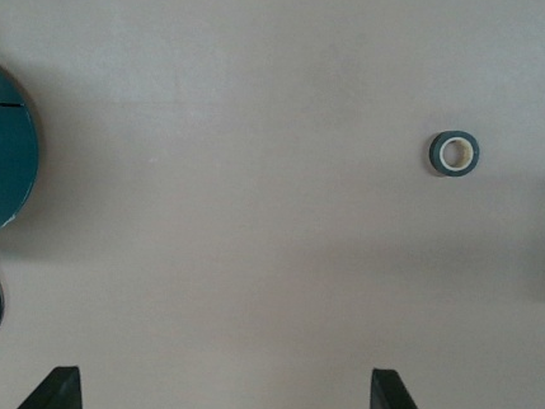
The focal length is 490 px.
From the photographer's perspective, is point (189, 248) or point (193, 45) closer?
point (193, 45)

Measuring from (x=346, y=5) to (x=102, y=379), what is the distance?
561 millimetres

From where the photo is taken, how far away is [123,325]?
632mm

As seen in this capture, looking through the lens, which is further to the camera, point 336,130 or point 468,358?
point 468,358

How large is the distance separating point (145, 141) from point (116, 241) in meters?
0.132

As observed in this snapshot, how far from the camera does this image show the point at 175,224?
0.609 m

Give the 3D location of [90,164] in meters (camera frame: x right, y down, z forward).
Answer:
(-0.224, -0.049, 0.599)

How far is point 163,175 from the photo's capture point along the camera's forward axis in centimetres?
60.0

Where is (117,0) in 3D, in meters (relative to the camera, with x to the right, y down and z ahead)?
(-0.180, -0.236, 0.568)

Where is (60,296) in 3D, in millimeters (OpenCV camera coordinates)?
(-276, 120, 627)

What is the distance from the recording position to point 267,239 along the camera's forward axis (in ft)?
2.001

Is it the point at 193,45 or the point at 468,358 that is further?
the point at 468,358

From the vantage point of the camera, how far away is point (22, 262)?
62.1 cm

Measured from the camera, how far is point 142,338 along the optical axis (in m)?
0.634

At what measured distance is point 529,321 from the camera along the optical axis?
0.620 m

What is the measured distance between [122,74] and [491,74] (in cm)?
42.9

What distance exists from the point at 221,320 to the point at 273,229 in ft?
0.452

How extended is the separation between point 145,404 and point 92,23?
19.27 inches

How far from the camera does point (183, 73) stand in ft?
1.901

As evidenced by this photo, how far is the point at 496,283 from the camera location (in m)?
0.613

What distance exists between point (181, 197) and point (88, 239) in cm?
13.2
